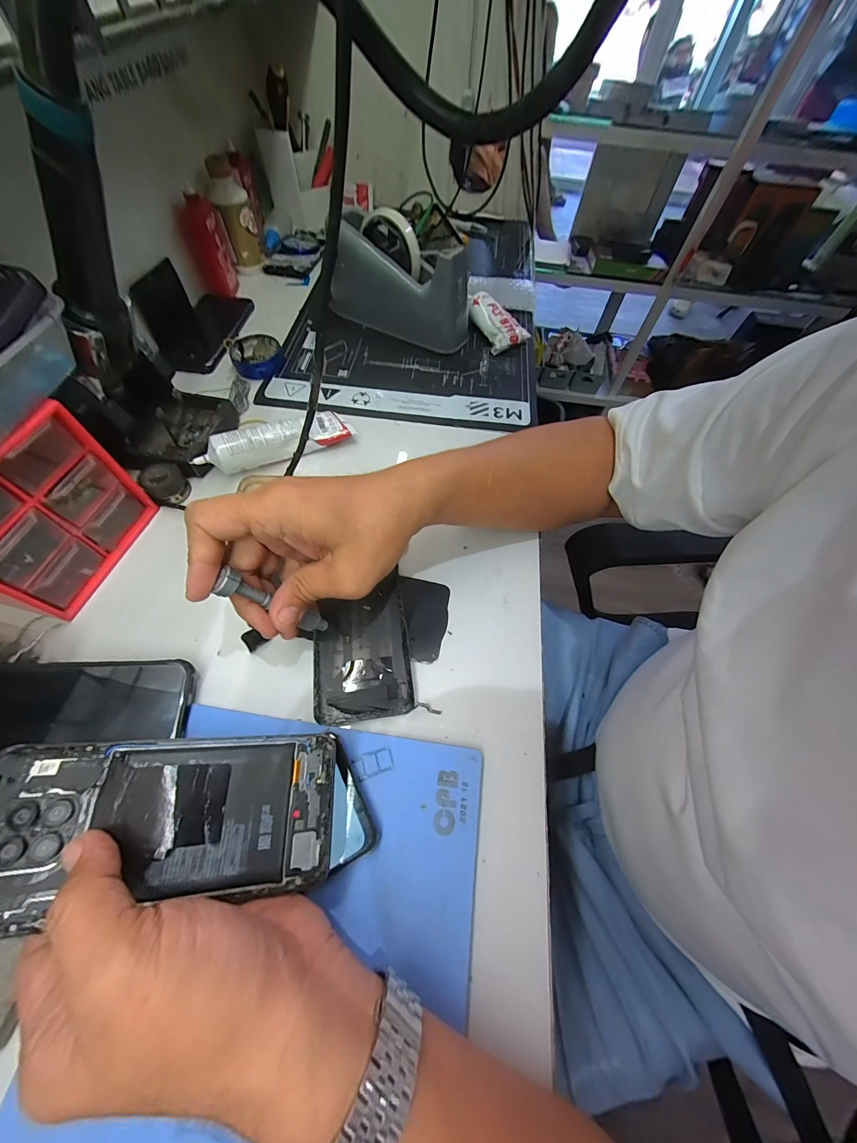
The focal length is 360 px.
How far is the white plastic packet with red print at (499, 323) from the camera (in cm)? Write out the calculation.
Endpoints: (476, 292), (513, 347)
Real size ≈ 9.1 cm
Size in pixels = √((513 − 476)² + (347 − 292)²) = 66 px
Depth = focal length × real size ÷ size in pixels = 360 × 9.1 ÷ 66 = 49.6 cm
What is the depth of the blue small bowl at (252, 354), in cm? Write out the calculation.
Endpoints: (228, 354), (284, 354)
Real size ≈ 7.0 cm
Size in pixels = 284 − 228 = 56 px
Depth = focal length × real size ÷ size in pixels = 360 × 7.0 ÷ 56 = 45.0 cm
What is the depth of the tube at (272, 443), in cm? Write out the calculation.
Endpoints: (191, 463), (341, 418)
Real size ≈ 16.4 cm
Size in pixels = √((341 − 191)² + (463 − 418)²) = 157 px
Depth = focal length × real size ÷ size in pixels = 360 × 16.4 ÷ 157 = 37.6 cm
